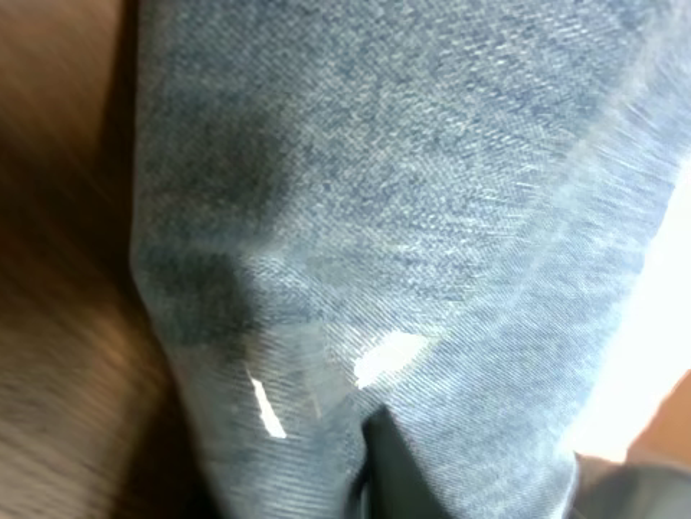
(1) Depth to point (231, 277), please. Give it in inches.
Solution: 3.0 in
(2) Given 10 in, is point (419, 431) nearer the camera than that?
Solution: yes
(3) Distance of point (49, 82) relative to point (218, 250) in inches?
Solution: 1.3 in
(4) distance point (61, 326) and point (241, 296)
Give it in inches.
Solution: 1.2 in
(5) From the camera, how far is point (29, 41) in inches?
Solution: 2.4 in
